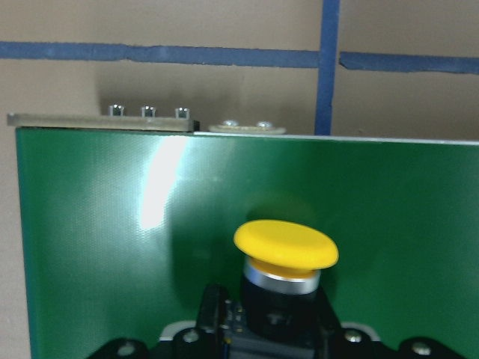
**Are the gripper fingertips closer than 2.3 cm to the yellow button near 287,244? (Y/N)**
N

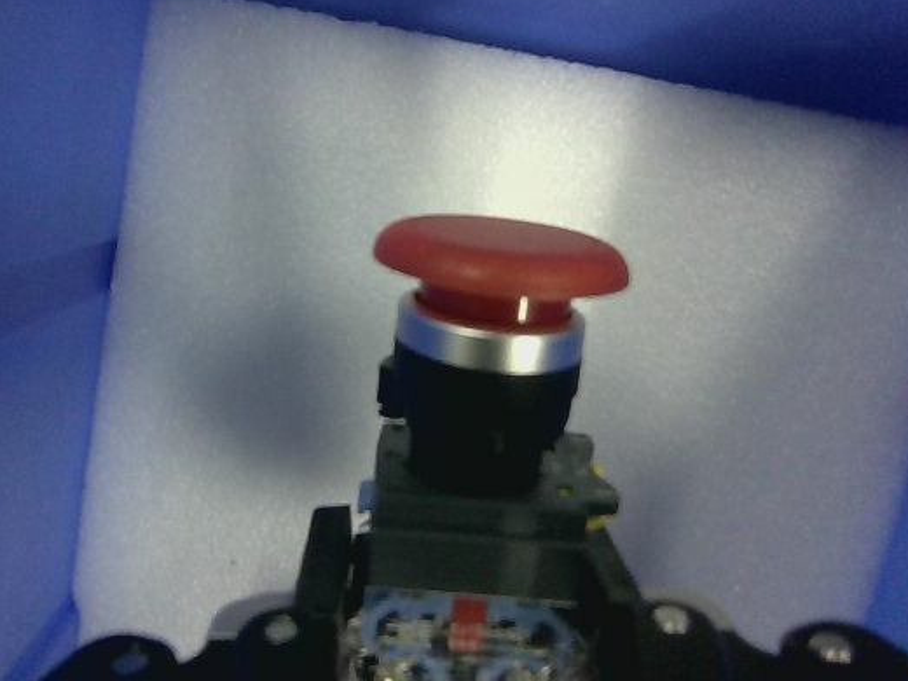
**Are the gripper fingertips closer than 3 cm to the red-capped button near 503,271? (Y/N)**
N

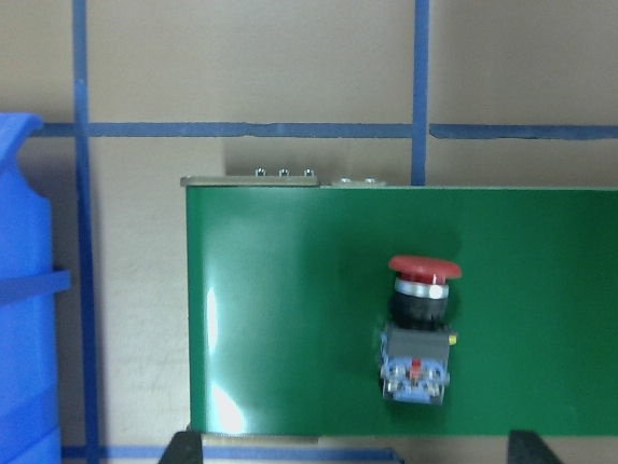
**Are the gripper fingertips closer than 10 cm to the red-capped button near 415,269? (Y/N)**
N

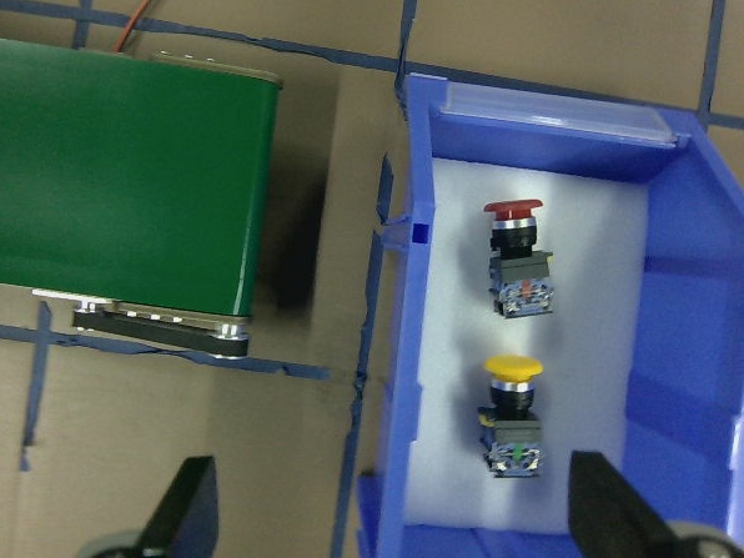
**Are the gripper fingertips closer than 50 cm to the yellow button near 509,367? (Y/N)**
Y

